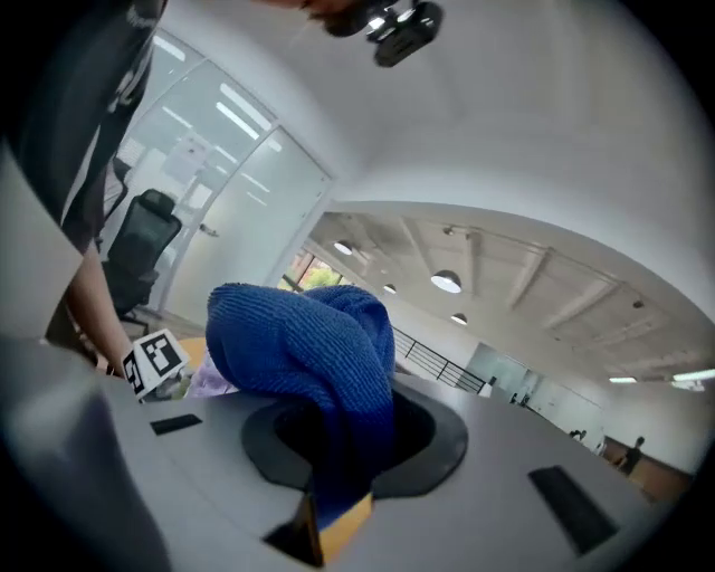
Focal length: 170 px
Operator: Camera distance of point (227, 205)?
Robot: I'd say 1.34 m.
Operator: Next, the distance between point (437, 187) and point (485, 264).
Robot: ~3.60 m
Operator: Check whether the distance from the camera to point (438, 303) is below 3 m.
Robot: no
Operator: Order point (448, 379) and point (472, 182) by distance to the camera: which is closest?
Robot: Point (472, 182) sits closer.
